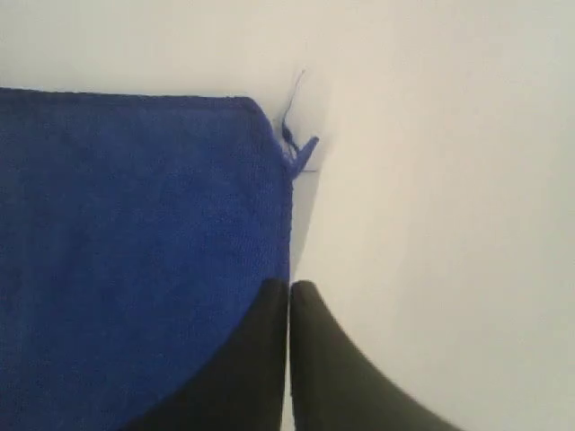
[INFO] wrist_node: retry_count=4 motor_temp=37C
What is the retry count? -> The retry count is 4.
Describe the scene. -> A blue cloth lies flat on a plain, pale surface, filling much of the left side of the view. Some loose blue strands stick out near its upper right corner. The dark tips of a gripper reach in from the bottom edge.
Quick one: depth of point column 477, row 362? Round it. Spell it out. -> Nineteen centimetres
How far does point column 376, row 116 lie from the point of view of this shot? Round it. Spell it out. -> Twenty centimetres
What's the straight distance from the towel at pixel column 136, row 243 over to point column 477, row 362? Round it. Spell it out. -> Sixteen centimetres
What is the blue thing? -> It is a piece of blue cloth that looks like a small towel.
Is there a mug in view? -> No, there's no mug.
